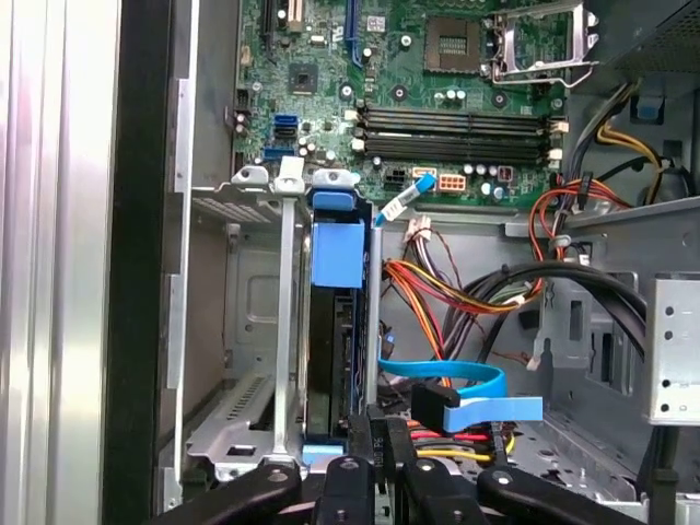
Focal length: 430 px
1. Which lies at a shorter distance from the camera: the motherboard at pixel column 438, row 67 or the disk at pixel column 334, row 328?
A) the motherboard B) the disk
B) the disk
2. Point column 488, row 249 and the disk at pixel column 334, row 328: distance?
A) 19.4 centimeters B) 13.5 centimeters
A) 19.4 centimeters
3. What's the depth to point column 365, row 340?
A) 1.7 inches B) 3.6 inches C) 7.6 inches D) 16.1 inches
C) 7.6 inches
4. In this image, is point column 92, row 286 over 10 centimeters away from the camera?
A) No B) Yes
B) Yes
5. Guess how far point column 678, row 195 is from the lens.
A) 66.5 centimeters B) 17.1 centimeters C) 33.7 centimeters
C) 33.7 centimeters
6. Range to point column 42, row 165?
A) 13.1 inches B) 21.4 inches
A) 13.1 inches
